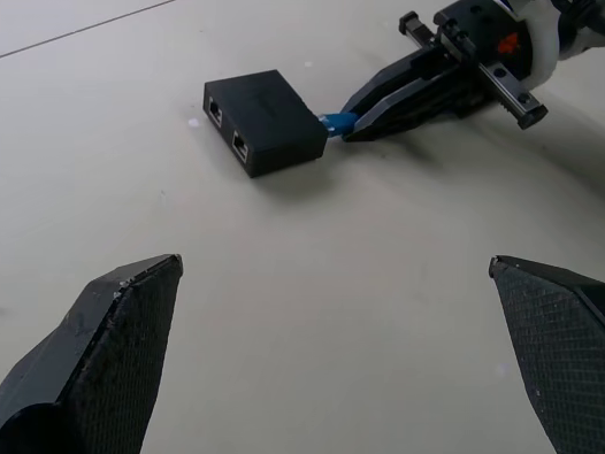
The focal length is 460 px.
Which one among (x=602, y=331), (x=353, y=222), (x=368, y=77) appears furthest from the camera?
(x=368, y=77)

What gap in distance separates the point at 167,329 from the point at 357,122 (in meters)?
0.197

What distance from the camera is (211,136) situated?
240 mm

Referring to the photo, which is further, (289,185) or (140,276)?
(289,185)

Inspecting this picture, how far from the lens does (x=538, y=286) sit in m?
0.083

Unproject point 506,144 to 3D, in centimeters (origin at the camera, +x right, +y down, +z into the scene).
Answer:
(12.6, -5.1, 28.4)

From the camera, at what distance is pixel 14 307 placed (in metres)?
0.163

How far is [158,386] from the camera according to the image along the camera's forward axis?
8.4 centimetres

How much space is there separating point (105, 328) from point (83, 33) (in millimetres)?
259

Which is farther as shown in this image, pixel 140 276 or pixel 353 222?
pixel 353 222

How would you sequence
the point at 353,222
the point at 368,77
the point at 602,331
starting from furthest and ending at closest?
the point at 368,77
the point at 353,222
the point at 602,331

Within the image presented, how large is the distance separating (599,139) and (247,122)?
0.243 m

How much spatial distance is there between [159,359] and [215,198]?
0.457 ft

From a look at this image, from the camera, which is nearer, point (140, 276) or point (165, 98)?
point (140, 276)

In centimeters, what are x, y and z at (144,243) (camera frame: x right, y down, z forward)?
(-6.8, 0.7, 19.4)

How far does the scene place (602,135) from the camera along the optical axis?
314mm

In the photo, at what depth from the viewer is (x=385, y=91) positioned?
26.6 cm

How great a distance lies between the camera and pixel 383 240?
22.4 centimetres

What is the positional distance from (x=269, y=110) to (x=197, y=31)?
0.095 m

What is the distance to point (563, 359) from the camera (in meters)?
0.075

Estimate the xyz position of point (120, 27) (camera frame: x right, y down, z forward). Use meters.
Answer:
(-0.112, -0.123, 0.277)

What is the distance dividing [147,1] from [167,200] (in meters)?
0.168

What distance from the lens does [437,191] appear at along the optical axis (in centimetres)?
25.0
